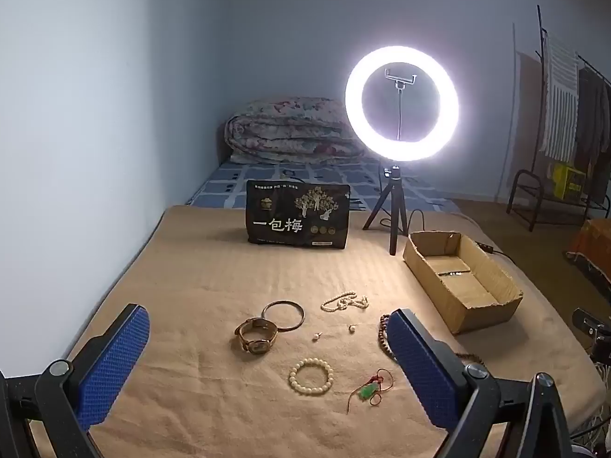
Would placing the watch require more free space than placing the black snack bag at (294, 213)?
[1] yes [2] no
Answer:
2
If the watch were laid flat and centered on top of the black snack bag at (294, 213), would it overhang the edges?
[1] no [2] yes
Answer:
1
